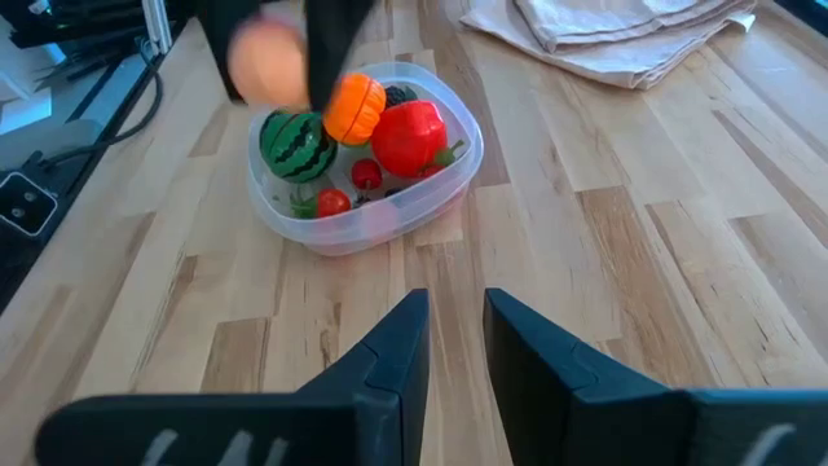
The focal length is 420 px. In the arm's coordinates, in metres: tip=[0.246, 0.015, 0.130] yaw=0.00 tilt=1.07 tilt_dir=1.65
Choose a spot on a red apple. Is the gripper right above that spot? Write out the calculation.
Red apple: pixel (412, 135)
Going straight down, the gripper lands at: (484, 445)
Error right in the image ≈ -0.031 m
Error up in the image ≈ 0.187 m
Image right, in the arm's axes = (cos(yaw), sin(yaw)) = (cos(0.00), sin(0.00)) = (1.000, 0.000)
Image up, in the arm's axes = (-sin(yaw), cos(yaw)) = (0.000, 1.000)
Move = error right × image right + error up × image up = -0.031 × (1.000, 0.000) + 0.187 × (0.000, 1.000) = (-0.031, 0.187) m
New position = tip + move = (0.246, 0.015) + (-0.031, 0.187) = (0.215, 0.202) m
Length of the move = √((-0.031)² + 0.187²) = 0.190 m
Lined up (within 0.02 m)? 0.190 ≥ 0.02, so no
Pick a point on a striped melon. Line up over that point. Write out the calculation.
Striped melon: pixel (295, 144)
Going straight down, the gripper lands at: (484, 445)
Error right in the image ≈ -0.115 m
Error up in the image ≈ 0.188 m
Image right, in the arm's axes = (cos(yaw), sin(yaw)) = (cos(0.00), sin(0.00)) = (1.000, 0.000)
Image up, in the arm's axes = (-sin(yaw), cos(yaw)) = (0.000, 1.000)
Move = error right × image right + error up × image up = -0.115 × (1.000, 0.000) + 0.188 × (0.000, 1.000) = (-0.115, 0.188) m
New position = tip + move = (0.246, 0.015) + (-0.115, 0.188) = (0.131, 0.203) m
Length of the move = √((-0.115)² + 0.188²) = 0.220 m
Already lined up (within 0.02 m)? 0.220 ≥ 0.02, so no
